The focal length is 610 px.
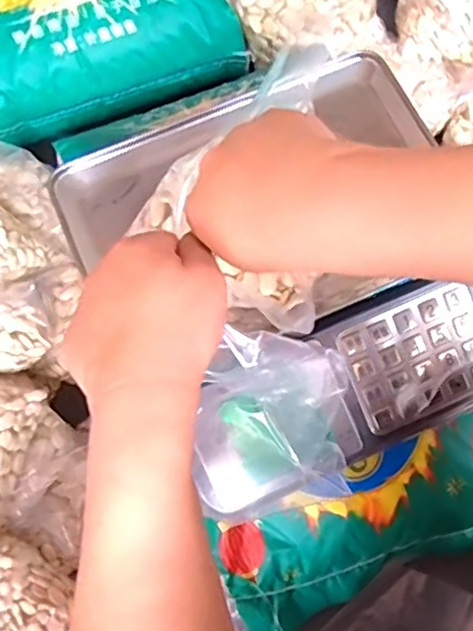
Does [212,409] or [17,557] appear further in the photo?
[17,557]

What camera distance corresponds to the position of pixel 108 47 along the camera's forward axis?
844 mm

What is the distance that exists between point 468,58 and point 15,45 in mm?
588

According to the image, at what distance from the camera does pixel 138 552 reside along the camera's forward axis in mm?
253

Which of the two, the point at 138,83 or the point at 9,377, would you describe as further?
the point at 138,83

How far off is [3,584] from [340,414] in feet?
1.24

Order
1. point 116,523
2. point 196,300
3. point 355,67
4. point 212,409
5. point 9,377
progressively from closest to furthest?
point 116,523 < point 196,300 < point 212,409 < point 355,67 < point 9,377

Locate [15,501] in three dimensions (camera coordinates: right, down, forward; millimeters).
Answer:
(-228, 197, 644)

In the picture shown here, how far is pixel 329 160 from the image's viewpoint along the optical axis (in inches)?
11.26

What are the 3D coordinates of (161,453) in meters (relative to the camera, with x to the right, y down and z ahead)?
(-0.033, 0.063, 0.273)

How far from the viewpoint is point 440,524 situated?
60.7 centimetres

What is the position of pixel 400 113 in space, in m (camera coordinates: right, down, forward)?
(0.154, -0.184, 0.576)

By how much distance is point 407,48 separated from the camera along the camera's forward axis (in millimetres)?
860

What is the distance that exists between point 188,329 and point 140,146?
34.4 cm

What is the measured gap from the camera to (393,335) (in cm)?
54.6

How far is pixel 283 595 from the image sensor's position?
0.62 m

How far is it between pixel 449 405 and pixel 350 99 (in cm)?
30.6

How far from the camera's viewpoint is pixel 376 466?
0.57 meters

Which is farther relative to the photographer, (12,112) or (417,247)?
(12,112)

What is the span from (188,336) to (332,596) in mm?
456

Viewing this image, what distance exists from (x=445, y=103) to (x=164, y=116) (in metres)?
0.38

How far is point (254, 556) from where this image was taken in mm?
596

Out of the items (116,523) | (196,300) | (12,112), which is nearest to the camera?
(116,523)
